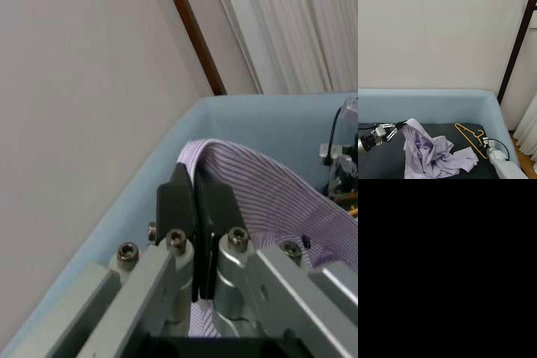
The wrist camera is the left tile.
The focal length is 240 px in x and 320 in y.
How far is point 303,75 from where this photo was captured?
1.197 m

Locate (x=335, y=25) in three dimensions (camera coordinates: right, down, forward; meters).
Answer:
(0.654, -0.483, 1.040)

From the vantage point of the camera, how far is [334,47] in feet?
3.555

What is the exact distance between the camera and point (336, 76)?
1.144 meters

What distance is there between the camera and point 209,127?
2.868 ft

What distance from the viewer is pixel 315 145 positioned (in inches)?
27.47

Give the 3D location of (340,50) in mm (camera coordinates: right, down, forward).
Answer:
(703, -421, 1082)

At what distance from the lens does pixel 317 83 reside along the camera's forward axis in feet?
3.919

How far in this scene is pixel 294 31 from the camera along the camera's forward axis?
110.6 cm

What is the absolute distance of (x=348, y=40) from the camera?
1.049 metres

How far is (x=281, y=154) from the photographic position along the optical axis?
2.536 feet
